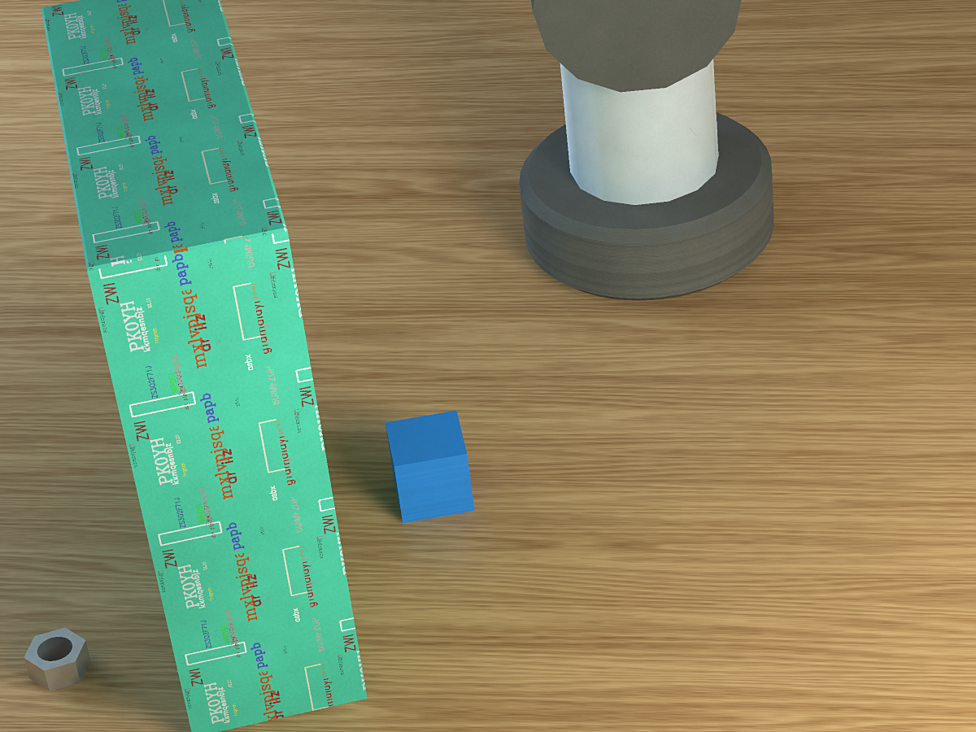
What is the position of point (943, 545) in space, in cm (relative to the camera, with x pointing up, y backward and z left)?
(-6.4, -95.2, -16.2)

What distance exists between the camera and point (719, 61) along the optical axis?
48.69 inches

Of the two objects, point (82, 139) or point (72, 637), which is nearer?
point (82, 139)

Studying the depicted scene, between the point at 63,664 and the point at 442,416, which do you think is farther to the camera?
the point at 442,416

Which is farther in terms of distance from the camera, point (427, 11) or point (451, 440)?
point (427, 11)

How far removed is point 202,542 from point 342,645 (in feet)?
0.225

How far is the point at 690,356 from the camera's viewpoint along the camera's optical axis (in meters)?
1.056

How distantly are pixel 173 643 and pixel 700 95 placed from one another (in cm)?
33.0

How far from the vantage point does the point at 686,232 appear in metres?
1.069

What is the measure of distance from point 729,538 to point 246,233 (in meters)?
0.251

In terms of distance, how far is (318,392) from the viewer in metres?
1.061

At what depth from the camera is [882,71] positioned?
121.6 centimetres

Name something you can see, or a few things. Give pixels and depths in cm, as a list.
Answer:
- box [206, 357]: 82.2 cm
- cube [429, 466]: 97.8 cm

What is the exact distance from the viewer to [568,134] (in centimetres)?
109.5

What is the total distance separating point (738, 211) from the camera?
1.078m

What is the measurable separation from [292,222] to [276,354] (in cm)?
34.1

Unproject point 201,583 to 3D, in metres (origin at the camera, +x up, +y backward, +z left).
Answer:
(-0.071, -0.872, 0.093)

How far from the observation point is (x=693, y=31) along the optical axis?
1.022m
